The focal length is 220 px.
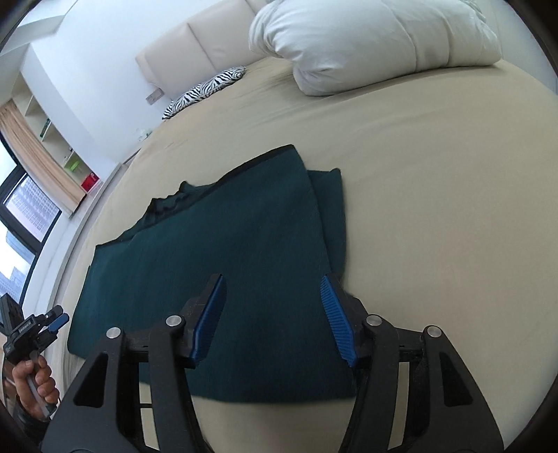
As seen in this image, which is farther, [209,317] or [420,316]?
[420,316]

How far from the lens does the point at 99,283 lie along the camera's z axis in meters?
0.30

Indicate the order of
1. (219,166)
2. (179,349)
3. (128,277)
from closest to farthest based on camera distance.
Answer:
1. (179,349)
2. (128,277)
3. (219,166)

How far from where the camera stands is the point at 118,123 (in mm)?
1502

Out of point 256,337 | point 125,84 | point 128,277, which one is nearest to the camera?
point 256,337

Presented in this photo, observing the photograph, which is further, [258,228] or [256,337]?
[258,228]

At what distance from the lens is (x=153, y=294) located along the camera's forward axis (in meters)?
0.23

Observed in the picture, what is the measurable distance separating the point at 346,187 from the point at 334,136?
0.355 feet

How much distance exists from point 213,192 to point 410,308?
0.893 ft

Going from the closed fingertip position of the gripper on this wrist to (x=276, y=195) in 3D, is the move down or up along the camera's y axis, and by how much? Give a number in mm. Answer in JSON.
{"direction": "up", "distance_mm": 70}

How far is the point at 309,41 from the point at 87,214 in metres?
1.67

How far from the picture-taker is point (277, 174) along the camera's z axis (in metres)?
0.26

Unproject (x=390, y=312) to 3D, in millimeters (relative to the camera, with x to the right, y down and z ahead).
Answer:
(82, 62, 128)

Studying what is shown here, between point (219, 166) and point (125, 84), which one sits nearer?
point (219, 166)

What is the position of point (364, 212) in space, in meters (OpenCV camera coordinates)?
(0.084, -0.012, 0.188)

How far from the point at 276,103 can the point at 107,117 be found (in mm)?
1991

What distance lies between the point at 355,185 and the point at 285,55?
27.8cm

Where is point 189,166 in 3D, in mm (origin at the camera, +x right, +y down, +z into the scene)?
(-179, -125, 428)

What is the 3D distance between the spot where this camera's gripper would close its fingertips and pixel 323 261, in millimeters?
55

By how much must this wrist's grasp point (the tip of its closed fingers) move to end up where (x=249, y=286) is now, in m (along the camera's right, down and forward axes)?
(-0.023, 0.017, 0.055)

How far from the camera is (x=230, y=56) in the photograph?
3.753 ft

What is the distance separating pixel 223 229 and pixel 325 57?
326 millimetres

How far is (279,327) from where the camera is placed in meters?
0.15

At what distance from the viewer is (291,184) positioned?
0.789 feet

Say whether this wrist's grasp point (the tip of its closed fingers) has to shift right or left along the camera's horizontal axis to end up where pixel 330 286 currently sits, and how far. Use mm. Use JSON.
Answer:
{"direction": "right", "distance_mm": 27}

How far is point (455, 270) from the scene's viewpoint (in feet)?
0.39

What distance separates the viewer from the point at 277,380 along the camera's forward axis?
128mm
